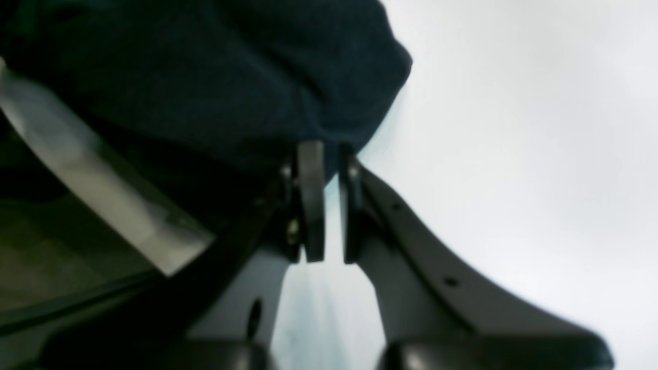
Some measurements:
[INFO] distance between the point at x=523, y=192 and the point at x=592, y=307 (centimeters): 8.2
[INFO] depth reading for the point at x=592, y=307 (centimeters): 17.2
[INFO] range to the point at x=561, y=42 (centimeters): 18.9
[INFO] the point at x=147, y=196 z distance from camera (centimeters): 17.1
